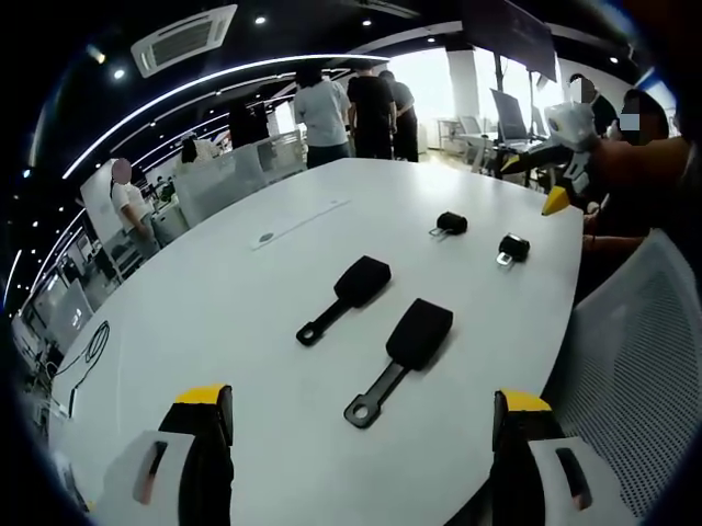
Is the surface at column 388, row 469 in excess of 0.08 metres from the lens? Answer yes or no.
Yes.
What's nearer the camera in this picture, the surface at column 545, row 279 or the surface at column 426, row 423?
The surface at column 426, row 423.
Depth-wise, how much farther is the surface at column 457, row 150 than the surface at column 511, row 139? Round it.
3.02 metres.
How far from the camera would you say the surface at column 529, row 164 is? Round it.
0.26 metres.
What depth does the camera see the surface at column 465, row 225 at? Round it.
0.41 metres.
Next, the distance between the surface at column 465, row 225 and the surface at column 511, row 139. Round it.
0.66 metres.
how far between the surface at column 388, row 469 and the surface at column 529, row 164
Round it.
0.43 metres.
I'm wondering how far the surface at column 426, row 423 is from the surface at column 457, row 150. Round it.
4.71 metres.
